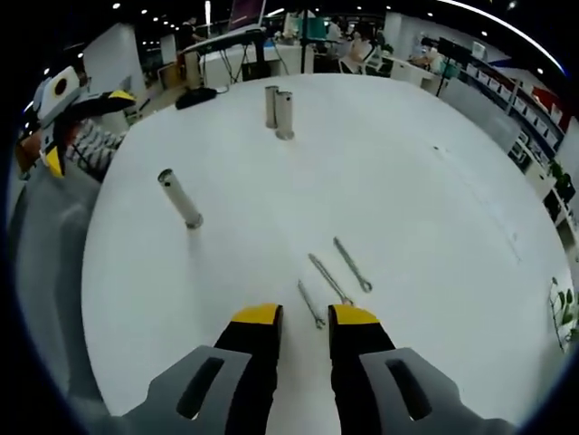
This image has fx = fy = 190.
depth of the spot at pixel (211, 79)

Around 1.349 m

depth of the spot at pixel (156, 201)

Around 0.178 m

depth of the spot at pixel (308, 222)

Around 0.167 m

